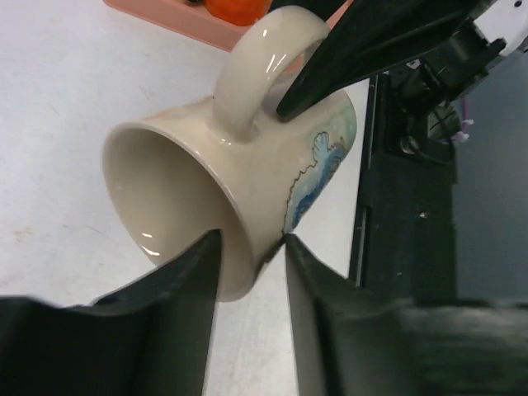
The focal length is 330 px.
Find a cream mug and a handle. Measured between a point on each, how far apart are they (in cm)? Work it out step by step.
Cream mug: at (213, 162), depth ≈ 11.3 cm
Handle: at (290, 30), depth ≈ 11.3 cm
Difference across the image ≈ 5.4 cm
Depth difference = 11.3 - 11.3 = 0.0 cm
Distance = √(difference across the image² + depth difference²) = √(5.4² + 0.0²) = 5.4 cm
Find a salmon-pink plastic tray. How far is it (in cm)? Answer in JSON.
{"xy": [187, 18], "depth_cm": 41.5}
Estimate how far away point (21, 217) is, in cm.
31.4
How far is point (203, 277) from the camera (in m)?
0.111
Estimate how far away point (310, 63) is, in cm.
12.4
